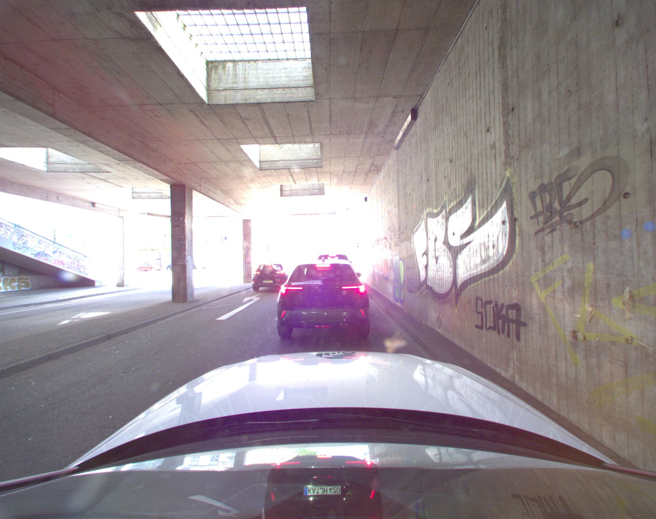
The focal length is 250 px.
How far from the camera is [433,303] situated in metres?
4.96

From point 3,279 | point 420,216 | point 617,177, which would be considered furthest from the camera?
point 3,279

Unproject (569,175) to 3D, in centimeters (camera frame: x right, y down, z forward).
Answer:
(202, -69, 209)

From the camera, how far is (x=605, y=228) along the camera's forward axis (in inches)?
73.0

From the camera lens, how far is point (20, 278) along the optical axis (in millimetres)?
13313

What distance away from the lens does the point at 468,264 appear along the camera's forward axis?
3666 millimetres

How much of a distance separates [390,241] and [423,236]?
9.85ft

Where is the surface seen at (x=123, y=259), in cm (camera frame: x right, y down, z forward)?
(-1331, 7, 1563)

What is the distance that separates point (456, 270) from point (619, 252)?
2.31 metres

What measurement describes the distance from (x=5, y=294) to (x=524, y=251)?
66.4 feet

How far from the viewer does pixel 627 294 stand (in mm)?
1711

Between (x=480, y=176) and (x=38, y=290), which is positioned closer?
(x=480, y=176)

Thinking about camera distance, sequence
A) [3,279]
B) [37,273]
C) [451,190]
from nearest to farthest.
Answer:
[451,190]
[3,279]
[37,273]

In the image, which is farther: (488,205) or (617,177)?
(488,205)

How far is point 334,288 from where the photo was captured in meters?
4.43

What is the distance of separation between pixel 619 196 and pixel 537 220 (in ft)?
2.28

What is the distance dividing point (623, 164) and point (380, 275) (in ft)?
28.9

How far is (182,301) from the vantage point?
27.8 ft

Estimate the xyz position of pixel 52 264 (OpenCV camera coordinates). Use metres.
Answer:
(-15.08, 0.35, 13.20)

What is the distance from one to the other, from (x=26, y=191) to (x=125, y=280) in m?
6.62

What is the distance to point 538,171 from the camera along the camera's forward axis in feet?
7.93

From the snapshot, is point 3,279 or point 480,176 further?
point 3,279

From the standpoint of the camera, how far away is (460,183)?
12.6 feet
